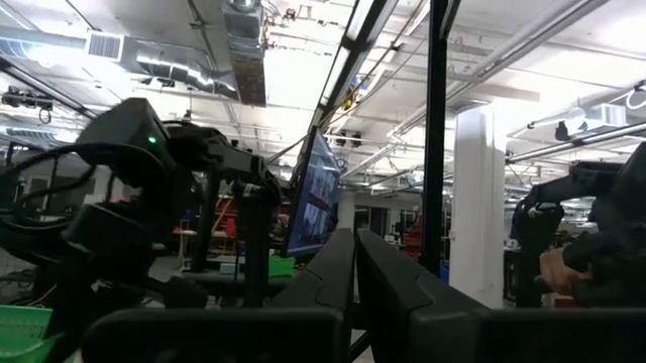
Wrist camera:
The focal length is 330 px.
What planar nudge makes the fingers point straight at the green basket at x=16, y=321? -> Depth aside, aligning with the green basket at x=16, y=321 needs a move of 30.8 cm to the left and 17.5 cm down.
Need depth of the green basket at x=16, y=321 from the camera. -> The green basket at x=16, y=321 lies at roughly 31.3 cm from the camera.
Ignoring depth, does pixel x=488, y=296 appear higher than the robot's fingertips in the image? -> No.
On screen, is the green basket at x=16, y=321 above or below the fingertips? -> In the image, the green basket at x=16, y=321 is below the fingertips.
